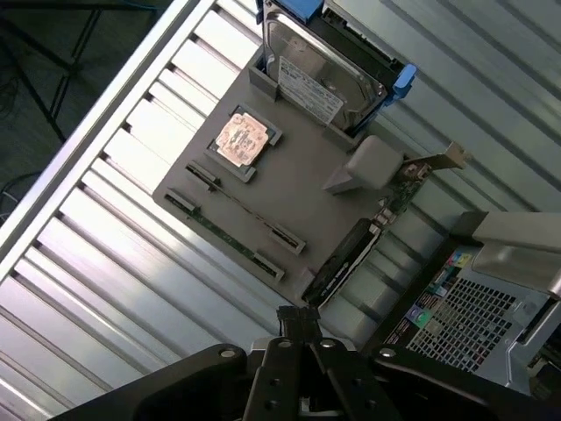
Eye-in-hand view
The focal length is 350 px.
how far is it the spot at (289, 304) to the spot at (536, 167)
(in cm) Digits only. 31.2
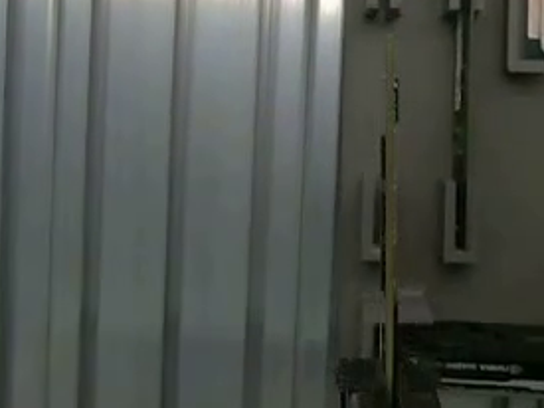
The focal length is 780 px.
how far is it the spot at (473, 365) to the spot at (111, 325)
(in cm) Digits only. 17.9
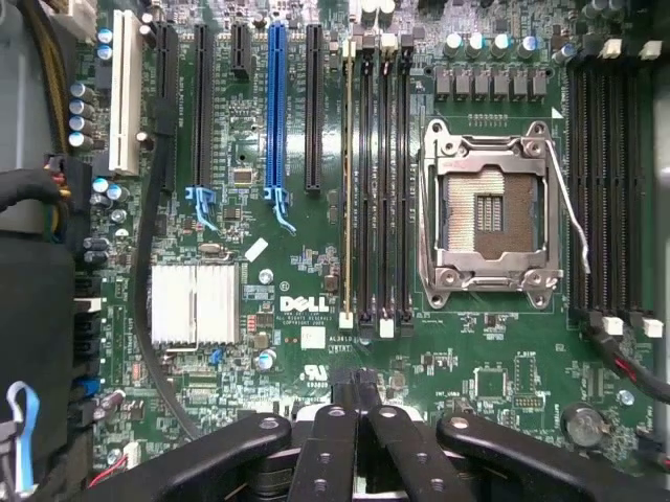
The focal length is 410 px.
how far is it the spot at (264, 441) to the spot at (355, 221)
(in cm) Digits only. 14.6
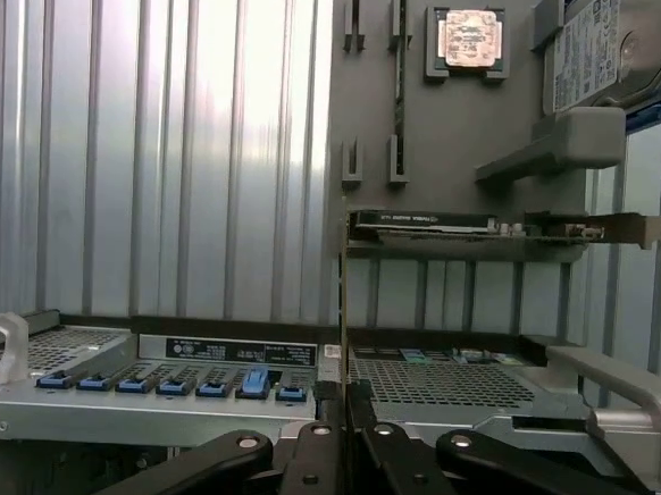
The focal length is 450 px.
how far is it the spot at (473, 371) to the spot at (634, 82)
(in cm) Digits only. 19.5
